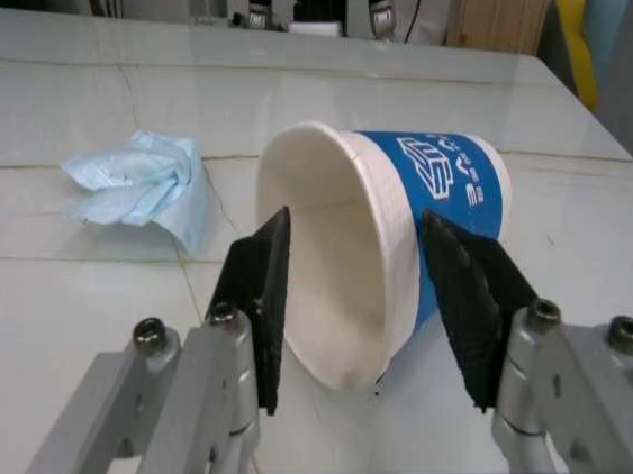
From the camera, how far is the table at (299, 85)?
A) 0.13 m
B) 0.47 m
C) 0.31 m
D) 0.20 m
B) 0.47 m
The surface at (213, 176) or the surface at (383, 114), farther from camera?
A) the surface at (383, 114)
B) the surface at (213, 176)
A) the surface at (383, 114)
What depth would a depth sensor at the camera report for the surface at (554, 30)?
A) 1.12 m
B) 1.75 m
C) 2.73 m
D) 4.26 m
B) 1.75 m
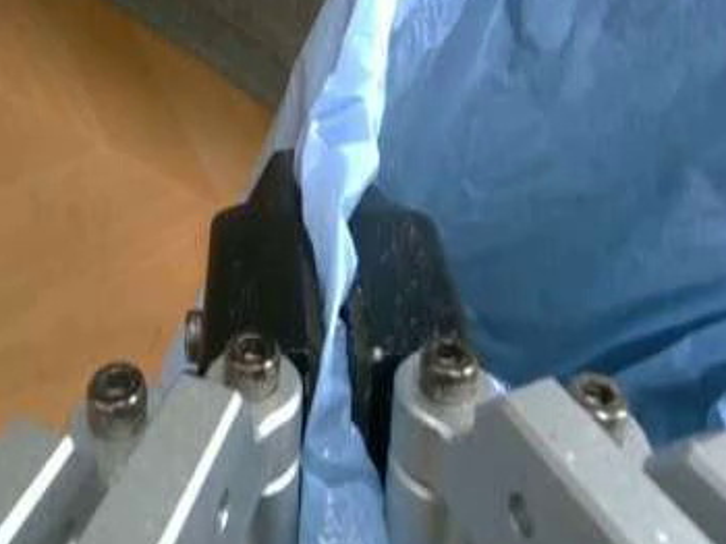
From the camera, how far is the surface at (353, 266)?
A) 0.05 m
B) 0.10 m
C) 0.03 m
B) 0.10 m
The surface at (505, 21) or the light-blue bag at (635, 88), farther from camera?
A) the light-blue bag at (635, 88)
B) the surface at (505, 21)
A) the light-blue bag at (635, 88)
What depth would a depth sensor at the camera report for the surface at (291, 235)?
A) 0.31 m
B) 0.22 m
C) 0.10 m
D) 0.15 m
C) 0.10 m
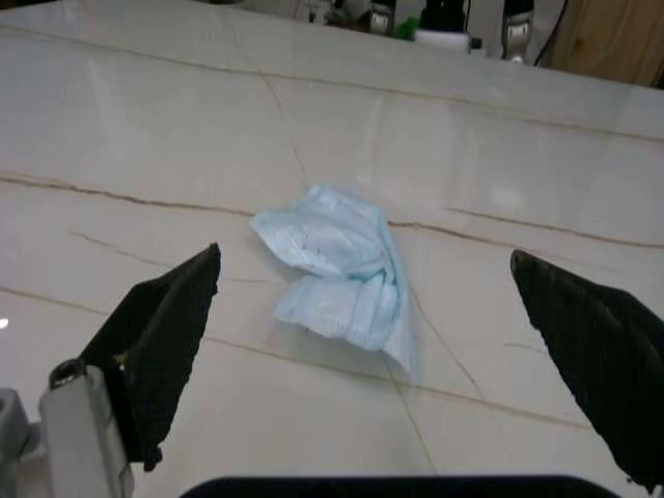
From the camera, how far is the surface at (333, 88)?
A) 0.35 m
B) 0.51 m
B) 0.51 m
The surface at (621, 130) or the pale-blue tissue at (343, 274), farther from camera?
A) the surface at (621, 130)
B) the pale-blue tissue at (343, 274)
A) the surface at (621, 130)
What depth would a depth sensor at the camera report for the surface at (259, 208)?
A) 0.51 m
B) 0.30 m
B) 0.30 m
